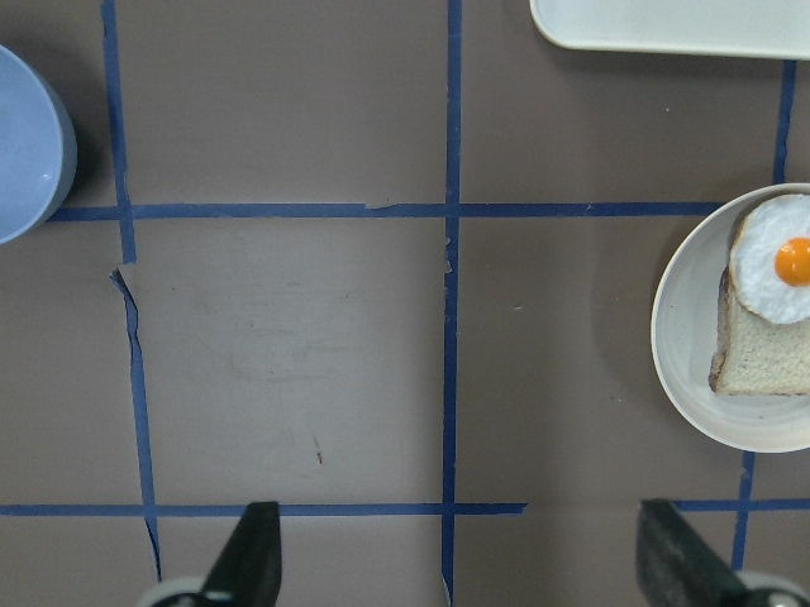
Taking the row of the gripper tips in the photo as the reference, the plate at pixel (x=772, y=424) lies above it.
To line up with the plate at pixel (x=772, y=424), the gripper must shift right.
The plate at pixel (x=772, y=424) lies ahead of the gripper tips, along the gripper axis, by 291mm.
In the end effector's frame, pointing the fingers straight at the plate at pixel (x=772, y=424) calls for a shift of 268mm right and 68mm down.
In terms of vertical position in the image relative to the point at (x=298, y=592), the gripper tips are further up.
